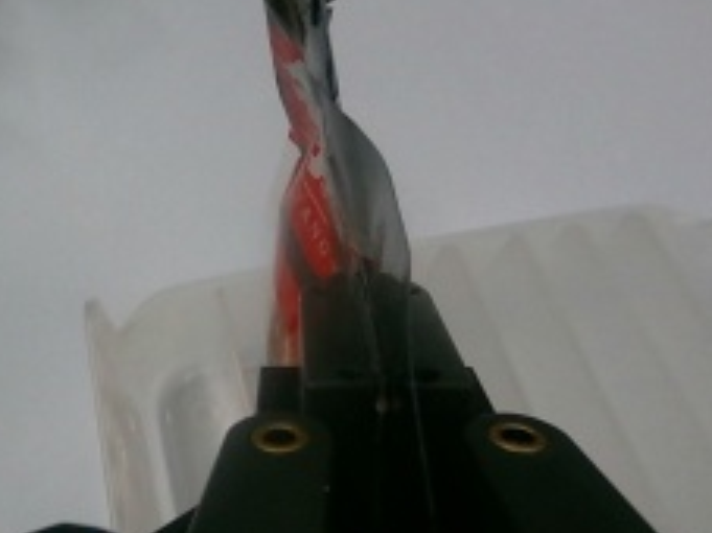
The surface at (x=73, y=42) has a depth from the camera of 13.7 in.
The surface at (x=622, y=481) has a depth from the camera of 8.1 in.
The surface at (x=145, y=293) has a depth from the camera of 10.9 in.
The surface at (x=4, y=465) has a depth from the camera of 9.0 in.
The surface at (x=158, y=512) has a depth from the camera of 9.0 in.
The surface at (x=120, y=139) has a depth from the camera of 12.5 in.
